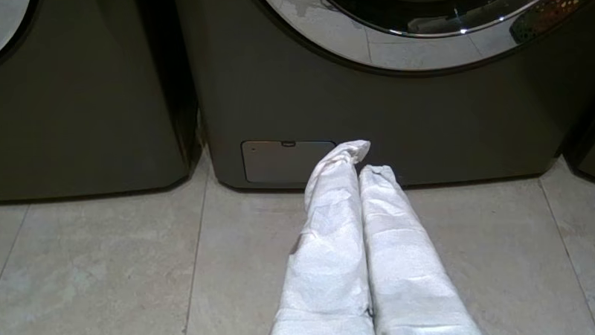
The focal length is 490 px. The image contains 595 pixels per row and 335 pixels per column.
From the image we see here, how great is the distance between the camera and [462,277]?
869 mm

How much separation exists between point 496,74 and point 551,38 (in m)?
0.093

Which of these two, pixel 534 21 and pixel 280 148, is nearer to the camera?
pixel 534 21

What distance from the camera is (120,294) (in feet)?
2.825

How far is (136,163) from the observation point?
0.925m

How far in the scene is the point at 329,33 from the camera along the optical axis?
0.700 m

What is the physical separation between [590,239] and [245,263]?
2.217 ft

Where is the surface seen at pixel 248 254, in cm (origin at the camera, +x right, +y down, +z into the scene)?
(-9.4, 16.6, 91.5)

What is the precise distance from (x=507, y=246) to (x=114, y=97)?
76.2cm

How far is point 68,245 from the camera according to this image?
0.931 metres

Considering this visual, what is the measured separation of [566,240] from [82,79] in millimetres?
918

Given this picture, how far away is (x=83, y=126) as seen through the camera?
2.762 feet

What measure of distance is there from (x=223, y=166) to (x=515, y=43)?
55.8 cm

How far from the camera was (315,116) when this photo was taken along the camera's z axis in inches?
32.86

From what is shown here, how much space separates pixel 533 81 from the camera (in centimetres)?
79.9

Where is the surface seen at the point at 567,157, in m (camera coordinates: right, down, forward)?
(0.591, -0.023, 1.039)

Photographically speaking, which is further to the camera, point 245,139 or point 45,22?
point 245,139

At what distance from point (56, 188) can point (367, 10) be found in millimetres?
681

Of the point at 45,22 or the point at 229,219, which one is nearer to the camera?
the point at 45,22

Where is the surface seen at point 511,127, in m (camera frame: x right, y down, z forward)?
(0.391, -0.073, 0.880)

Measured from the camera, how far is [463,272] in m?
0.877
